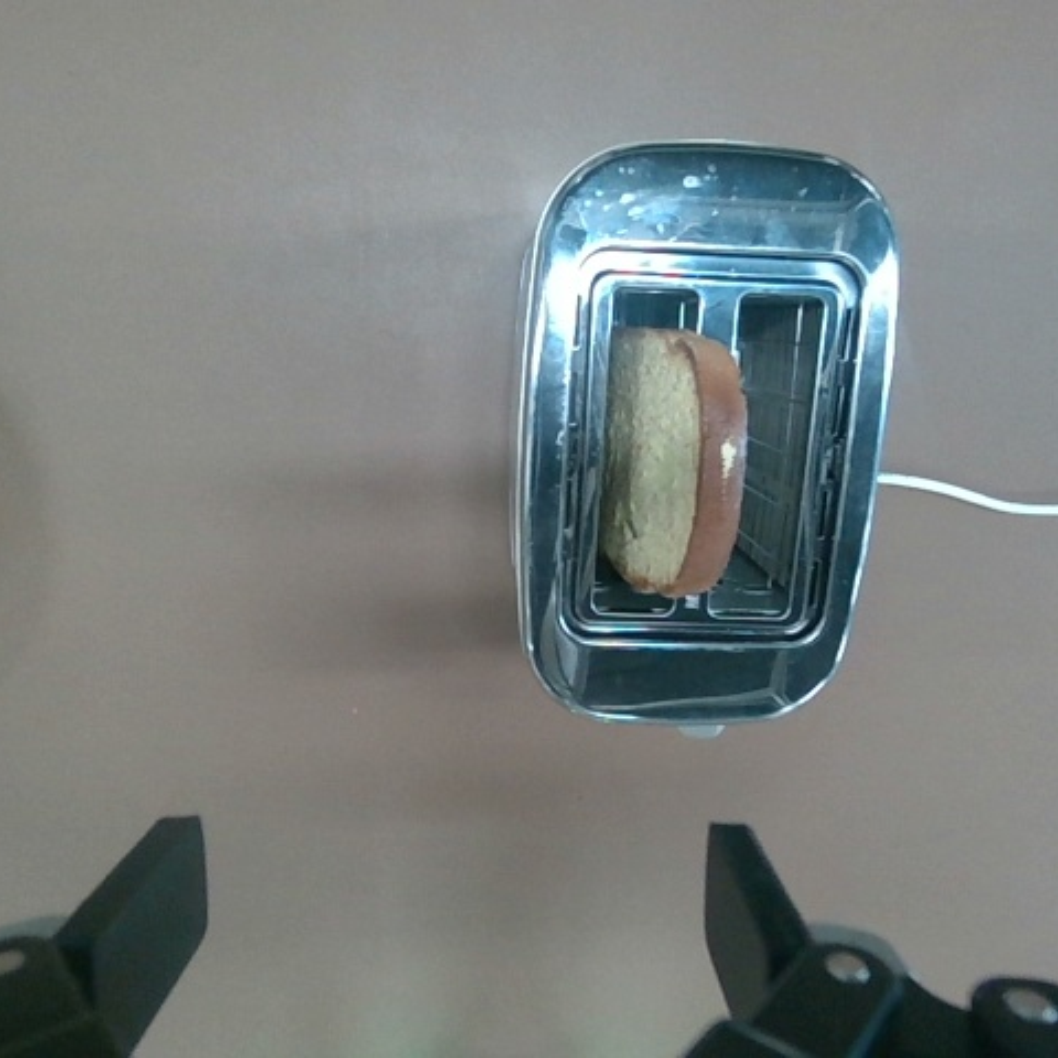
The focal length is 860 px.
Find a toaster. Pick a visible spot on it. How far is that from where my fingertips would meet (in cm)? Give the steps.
Where the fingertips would meet: at (465, 843), depth ≈ 16.4 cm
Toaster: at (752, 247), depth ≈ 34.0 cm
Forward = object depth − fingertip depth = 34.0 − 16.4 = 17.6 cm
Right of the fingertips ≈ 10.3 cm
Down from the fingertips ≈ -17.3 cm
Total distance = √(forward² + right² + down²) = √(17.6² + 10.3² + (-17.3)²) = 26.7 cm
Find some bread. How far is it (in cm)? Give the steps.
Pixel: (675, 419)
Opposite edges: (666, 593), (680, 331)
Size in the image = √((680 − 666)² + (593 − 331)²) = 262 px
Actual size ≈ 10.1 cm
Depth = focal length × actual size ÷ size in the image = 860 × 10.1 ÷ 262 = 33.2 cm
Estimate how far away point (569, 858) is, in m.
0.61
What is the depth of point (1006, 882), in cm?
62.8
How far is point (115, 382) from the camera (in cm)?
52.3
